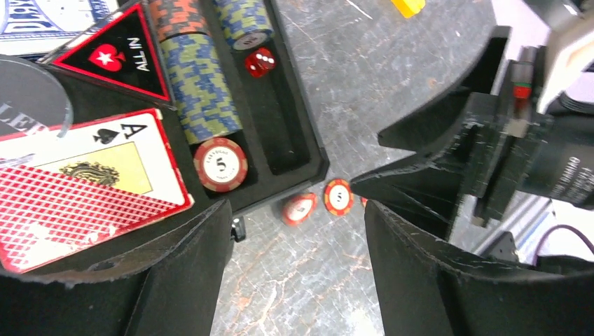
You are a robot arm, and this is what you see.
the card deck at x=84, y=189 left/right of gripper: Left.
